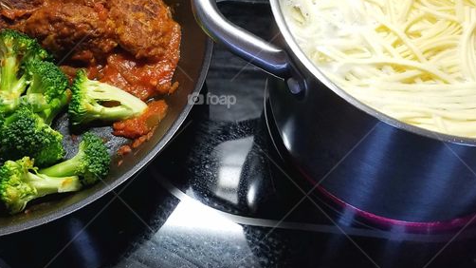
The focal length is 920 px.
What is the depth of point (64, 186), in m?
0.541
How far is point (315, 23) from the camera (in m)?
0.532
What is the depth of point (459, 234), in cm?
54.8
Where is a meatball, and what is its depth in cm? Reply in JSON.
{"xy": [72, 30], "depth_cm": 59.4}
